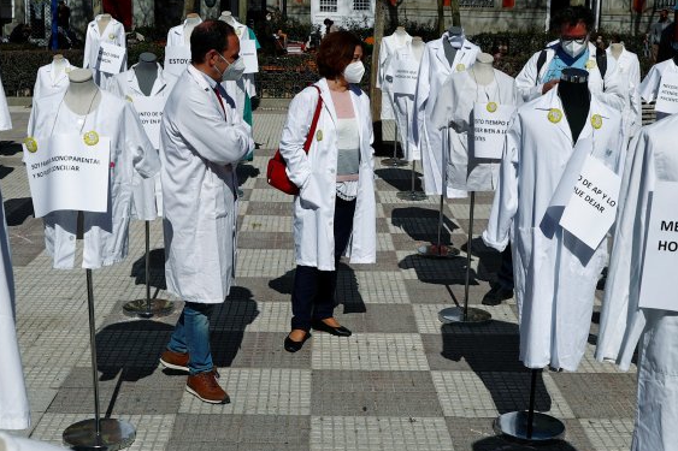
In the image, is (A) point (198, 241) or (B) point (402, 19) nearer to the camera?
(A) point (198, 241)

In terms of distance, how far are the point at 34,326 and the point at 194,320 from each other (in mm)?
2207

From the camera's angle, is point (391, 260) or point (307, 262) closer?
point (307, 262)

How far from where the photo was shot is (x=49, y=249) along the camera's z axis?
254 inches

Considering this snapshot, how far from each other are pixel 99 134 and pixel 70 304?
10.6 ft

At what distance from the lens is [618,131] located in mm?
6070

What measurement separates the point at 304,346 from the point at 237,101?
1.79 m

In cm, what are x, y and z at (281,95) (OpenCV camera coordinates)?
(-115, -259, 2234)

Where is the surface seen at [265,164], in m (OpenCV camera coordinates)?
(-1.03, -0.85, 15.60)

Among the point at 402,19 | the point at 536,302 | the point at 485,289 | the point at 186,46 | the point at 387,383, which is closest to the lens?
the point at 536,302

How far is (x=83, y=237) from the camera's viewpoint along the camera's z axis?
19.7ft

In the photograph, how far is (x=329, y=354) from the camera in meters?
7.54

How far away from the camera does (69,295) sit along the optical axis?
29.5 ft

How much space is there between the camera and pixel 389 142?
1683 cm

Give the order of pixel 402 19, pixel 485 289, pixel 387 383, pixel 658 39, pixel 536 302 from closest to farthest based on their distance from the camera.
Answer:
1. pixel 536 302
2. pixel 387 383
3. pixel 485 289
4. pixel 658 39
5. pixel 402 19

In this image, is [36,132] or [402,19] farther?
[402,19]

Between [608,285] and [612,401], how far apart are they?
3224mm

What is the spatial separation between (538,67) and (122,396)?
13.2 ft

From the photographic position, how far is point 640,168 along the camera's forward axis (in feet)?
11.8

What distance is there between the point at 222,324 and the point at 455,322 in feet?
5.72

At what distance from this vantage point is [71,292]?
29.7 feet

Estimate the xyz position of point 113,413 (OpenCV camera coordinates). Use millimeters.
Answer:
(-1299, 1085, 6368)

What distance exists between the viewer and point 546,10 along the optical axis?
37238 mm
